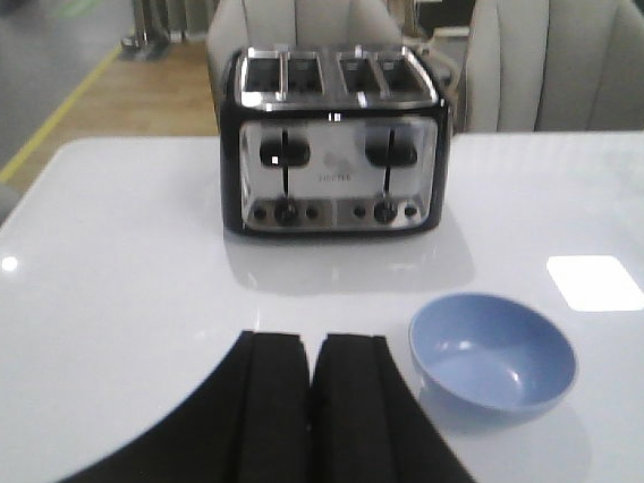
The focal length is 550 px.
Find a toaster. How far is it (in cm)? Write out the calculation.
Position in the image: (337, 133)
Edges: (220, 141), (450, 138)
Apparent span = √((450 - 220)² + (141 - 138)²) = 230 px
True span ≈ 25.0 cm
Distance = focal length × true span / apparent span = 550 × 25.0 / 230 = 59.8 cm
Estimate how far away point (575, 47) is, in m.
1.36
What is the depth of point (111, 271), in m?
0.63
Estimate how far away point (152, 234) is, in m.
0.69
